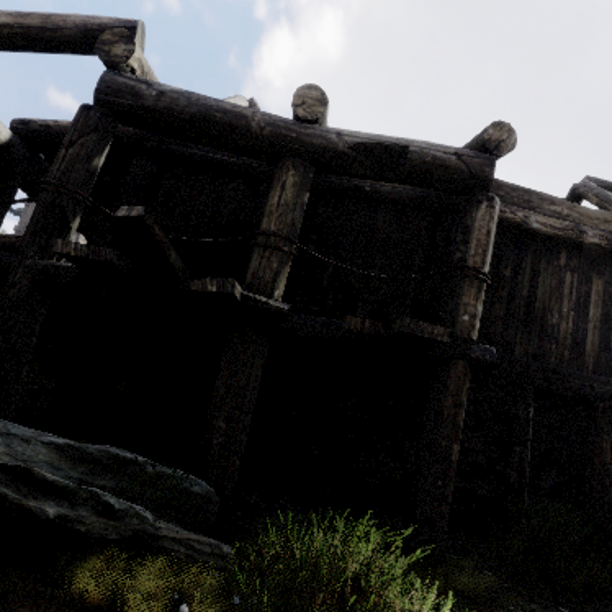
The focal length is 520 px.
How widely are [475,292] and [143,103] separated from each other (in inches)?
166

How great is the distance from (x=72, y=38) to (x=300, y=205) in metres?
3.28

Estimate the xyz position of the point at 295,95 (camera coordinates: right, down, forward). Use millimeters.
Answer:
(-49, -2380, 6418)

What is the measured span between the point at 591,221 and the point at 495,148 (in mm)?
3519

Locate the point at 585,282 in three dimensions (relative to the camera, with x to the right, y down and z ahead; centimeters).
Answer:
(470, -39, 830)

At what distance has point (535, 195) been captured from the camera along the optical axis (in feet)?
28.3

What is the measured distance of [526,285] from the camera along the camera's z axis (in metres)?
8.25

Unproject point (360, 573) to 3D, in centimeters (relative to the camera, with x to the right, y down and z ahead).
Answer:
(41, 192, 353)

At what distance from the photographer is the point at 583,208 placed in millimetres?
8588

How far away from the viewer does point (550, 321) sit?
8106mm

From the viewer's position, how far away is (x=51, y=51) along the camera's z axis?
6.98m

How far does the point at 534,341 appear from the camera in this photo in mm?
7981

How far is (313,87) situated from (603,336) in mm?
5862

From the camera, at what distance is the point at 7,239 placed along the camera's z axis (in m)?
5.95

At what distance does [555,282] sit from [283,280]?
16.2ft

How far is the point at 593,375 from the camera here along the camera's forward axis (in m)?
7.84

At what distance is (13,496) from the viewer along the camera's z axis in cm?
379
